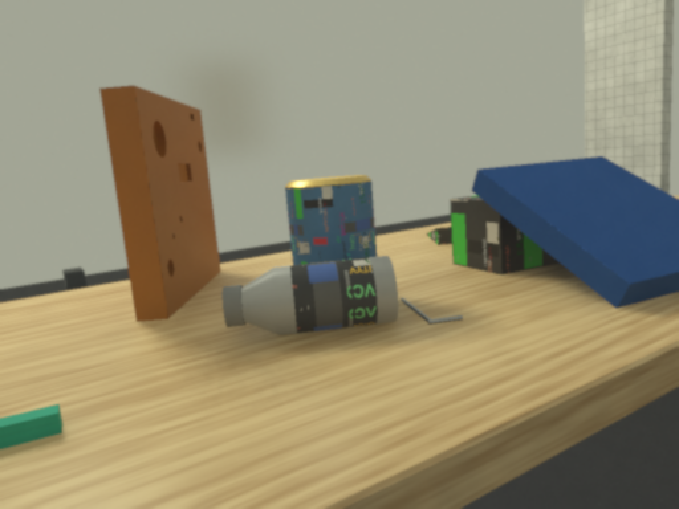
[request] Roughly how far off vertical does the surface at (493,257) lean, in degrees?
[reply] 0 deg
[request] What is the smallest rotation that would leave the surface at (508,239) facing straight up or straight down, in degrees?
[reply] 90 deg
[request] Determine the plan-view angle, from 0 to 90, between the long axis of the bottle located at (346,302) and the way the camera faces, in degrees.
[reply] 84 deg
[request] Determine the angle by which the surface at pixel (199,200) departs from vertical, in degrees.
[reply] 0 deg
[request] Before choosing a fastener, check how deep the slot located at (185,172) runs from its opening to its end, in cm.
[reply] 0.5 centimetres
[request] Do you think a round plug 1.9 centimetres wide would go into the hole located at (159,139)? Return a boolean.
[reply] True
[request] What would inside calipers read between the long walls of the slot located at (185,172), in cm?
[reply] 1.8 centimetres
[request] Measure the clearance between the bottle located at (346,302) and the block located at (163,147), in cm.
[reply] 8.8 centimetres
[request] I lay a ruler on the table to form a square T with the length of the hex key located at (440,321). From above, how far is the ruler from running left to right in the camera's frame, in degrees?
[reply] 10 deg
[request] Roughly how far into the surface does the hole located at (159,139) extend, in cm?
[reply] 0.8 centimetres
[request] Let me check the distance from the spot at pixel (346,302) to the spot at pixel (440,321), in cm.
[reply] 7.3 centimetres
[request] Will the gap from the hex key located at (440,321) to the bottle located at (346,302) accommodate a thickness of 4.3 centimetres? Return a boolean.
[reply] False
